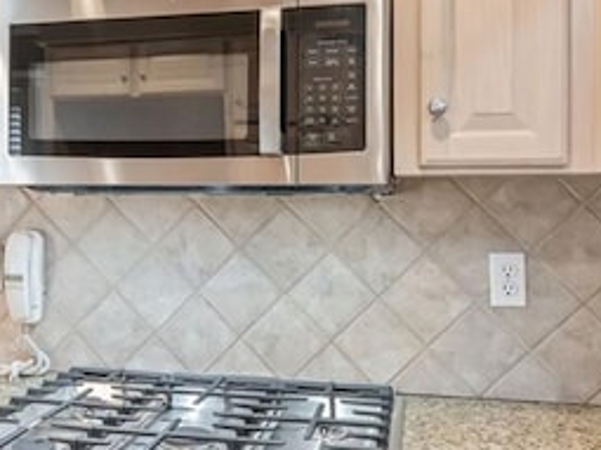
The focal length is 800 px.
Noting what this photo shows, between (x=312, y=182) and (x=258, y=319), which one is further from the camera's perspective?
(x=258, y=319)

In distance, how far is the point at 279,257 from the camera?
1.83 meters

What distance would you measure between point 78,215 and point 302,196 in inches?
21.6

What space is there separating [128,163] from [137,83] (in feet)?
0.53

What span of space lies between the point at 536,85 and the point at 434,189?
0.36 metres

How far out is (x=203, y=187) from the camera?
155 centimetres

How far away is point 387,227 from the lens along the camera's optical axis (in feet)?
5.89

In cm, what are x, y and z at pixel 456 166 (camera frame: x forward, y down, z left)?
(152, -11, -28)

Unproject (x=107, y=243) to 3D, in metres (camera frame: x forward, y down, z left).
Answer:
(1.88, 0.04, 0.47)

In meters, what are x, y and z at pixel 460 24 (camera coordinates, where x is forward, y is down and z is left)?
(1.51, -0.37, -0.29)

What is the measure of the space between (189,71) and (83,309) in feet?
2.27

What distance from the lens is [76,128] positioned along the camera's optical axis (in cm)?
156

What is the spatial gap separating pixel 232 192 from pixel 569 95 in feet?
2.26

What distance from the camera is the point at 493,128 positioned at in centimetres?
150

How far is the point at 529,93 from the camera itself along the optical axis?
149cm

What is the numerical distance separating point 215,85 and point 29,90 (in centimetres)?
39

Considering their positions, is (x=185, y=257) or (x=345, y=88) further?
(x=185, y=257)

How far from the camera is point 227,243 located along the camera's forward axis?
1.84m

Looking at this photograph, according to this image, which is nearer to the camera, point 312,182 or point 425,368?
point 312,182

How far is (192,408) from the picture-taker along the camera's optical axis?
158 cm

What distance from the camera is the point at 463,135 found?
151 centimetres
